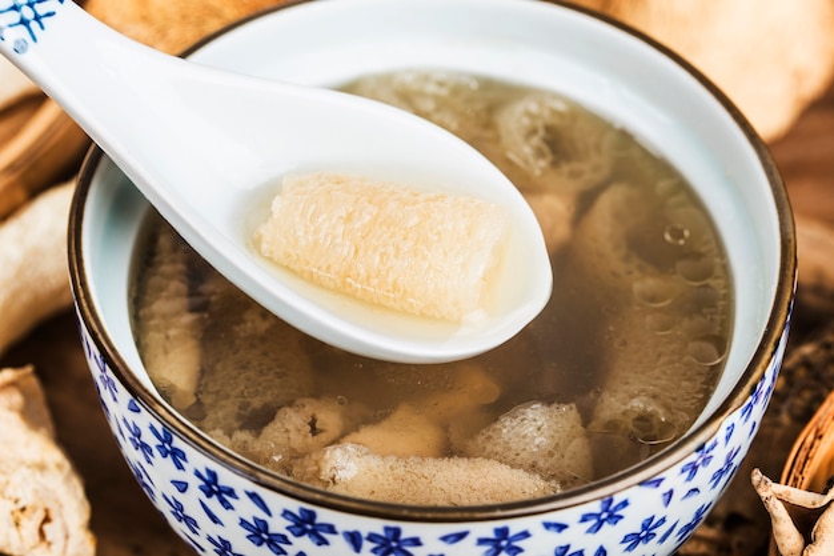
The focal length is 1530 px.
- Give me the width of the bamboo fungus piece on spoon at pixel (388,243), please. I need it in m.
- 0.016m
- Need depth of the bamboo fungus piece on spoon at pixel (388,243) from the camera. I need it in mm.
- 208mm
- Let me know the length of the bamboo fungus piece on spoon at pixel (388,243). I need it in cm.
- 3.2cm
